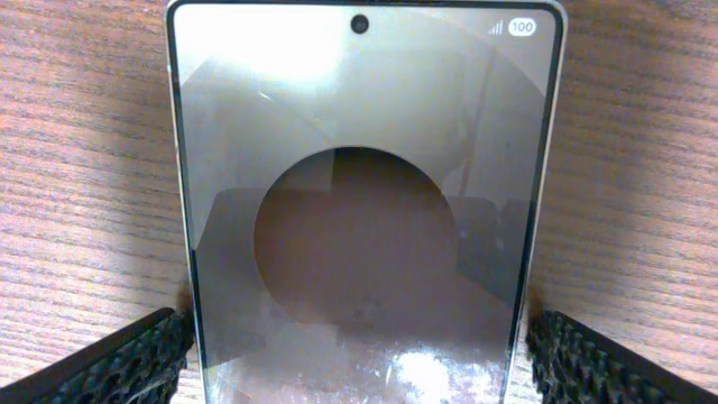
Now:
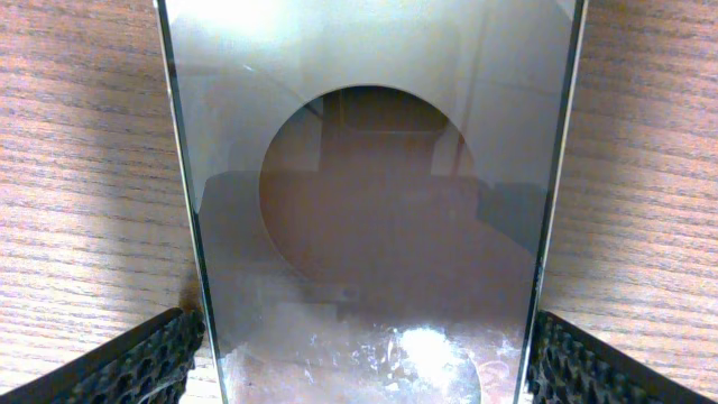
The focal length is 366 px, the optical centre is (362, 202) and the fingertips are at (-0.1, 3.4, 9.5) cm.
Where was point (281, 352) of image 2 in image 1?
[271, 369]
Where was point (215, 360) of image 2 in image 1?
[204, 374]
